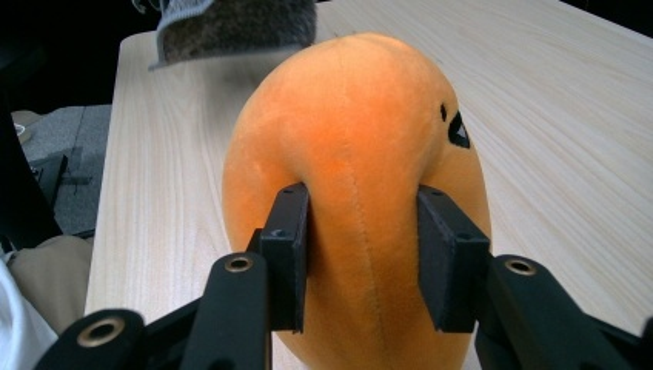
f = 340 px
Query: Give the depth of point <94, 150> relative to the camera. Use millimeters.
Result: approx. 1309 millimeters
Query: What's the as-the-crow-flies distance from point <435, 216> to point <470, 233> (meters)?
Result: approx. 0.010 meters
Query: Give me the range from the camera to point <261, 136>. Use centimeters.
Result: approx. 9.6 centimeters
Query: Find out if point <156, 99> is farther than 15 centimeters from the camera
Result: yes
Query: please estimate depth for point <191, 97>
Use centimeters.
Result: approx. 33.9 centimeters
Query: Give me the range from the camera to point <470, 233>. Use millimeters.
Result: approx. 72 millimeters
